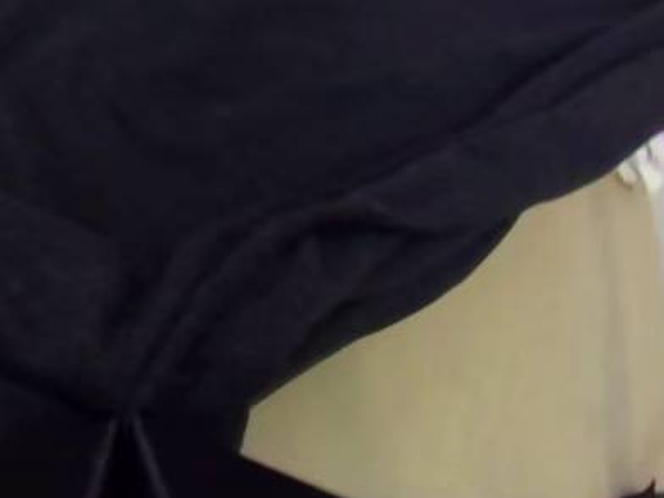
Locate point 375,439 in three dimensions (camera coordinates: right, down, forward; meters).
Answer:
(0.029, 0.106, 0.322)

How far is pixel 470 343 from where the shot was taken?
39.5 centimetres

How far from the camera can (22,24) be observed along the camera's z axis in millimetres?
225

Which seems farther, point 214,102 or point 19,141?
point 214,102

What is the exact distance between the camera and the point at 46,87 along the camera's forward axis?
225mm

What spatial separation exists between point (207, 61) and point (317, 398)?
0.180 meters

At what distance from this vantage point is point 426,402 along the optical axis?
0.355 meters

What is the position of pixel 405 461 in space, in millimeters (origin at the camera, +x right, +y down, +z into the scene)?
(50, 123, 334)

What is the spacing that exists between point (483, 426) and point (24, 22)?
0.372 m

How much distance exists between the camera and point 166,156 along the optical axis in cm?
25.2

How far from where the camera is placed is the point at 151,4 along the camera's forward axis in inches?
10.48

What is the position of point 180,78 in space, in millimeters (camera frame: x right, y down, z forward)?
(-69, -82, 265)

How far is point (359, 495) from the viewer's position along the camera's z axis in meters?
0.308

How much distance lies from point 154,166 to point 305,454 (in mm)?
162

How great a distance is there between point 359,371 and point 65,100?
0.686ft

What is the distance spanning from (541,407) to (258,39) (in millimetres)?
350

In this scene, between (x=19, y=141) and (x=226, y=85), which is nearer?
(x=19, y=141)

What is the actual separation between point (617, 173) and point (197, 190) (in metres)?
0.613

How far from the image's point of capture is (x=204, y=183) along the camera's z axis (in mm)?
258

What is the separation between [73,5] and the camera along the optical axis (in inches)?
9.55
